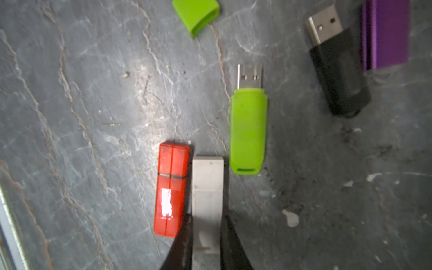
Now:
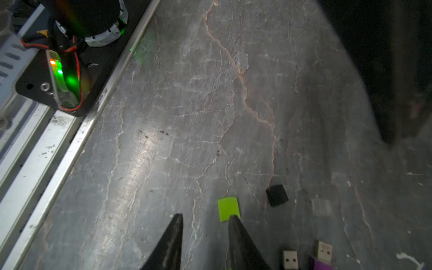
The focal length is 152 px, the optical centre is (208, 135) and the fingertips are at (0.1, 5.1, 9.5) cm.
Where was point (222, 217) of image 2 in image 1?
[189, 25]
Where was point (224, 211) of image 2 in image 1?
[190, 15]
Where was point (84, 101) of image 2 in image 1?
out of view
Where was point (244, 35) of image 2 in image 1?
out of view
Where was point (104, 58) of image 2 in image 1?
out of view
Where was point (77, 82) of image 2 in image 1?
out of view
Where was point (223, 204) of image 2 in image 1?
[185, 7]
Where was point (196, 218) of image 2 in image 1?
[160, 57]
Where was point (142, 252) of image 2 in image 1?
[117, 137]
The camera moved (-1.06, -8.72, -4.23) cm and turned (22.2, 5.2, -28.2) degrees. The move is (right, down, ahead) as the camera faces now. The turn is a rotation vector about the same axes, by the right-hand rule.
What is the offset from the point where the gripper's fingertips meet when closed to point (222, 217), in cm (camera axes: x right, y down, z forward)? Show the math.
In image 1: (189, 25)
Lens distortion: small
Without the rotation = (189, 25) rotated by (-22.2, -5.2, 28.2) degrees = (212, 96)
Disparity in y = 96 - 217 = -121 px
Pixels from centre = 96 - 135 = -39 px
Depth = (focal length * move down - pixels from centre * move ahead) / disparity = (152 * (-8.72) - (-39) * (-4.23)) / (-121) = (-1325.44 - 164.97) / (-121) = -1490.41 / (-121) = 12.3 cm
Right of the camera ≈ 1.2 cm
Down from the camera ≈ 6.2 cm
Offset = (right, down, depth) - fingertips = (1.2, 6.2, 12.3) - (0.1, 5.1, 9.5) = (1.1, 1.1, 2.8) cm
Between the fingers? no
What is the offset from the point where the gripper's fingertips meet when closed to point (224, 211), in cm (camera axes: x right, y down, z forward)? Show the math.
In image 1: (190, 15)
Lens distortion: small
Without the rotation = (190, 15) rotated by (-22.2, -5.2, 28.2) degrees = (216, 91)
Disparity in y = 91 - 211 = -120 px
Pixels from centre = 91 - 135 = -44 px
Depth = (focal length * move down - pixels from centre * move ahead) / disparity = (152 * (-8.72) - (-44) * (-4.23)) / (-120) = (-1325.44 - 186.12) / (-120) = -1511.56 / (-120) = 12.6 cm
Right of the camera ≈ 1.4 cm
Down from the camera ≈ 6.0 cm
Offset = (right, down, depth) - fingertips = (1.4, 6.0, 12.6) - (0.1, 5.1, 9.5) = (1.3, 0.9, 3.1) cm
Between the fingers? no
